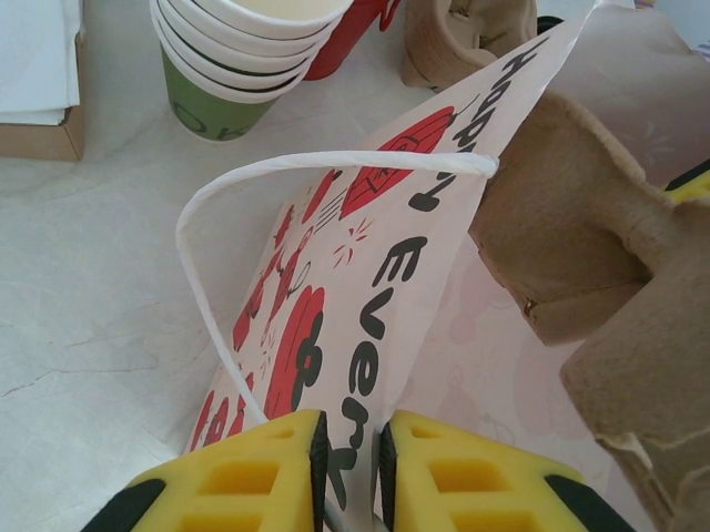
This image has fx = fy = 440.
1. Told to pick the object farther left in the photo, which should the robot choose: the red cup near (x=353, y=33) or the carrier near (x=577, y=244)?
the red cup
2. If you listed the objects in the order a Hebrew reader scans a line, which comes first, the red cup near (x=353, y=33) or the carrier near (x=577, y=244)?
the carrier
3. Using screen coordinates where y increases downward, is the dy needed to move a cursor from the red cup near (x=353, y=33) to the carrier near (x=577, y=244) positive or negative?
positive
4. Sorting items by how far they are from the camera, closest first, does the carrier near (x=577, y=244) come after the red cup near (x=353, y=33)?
no
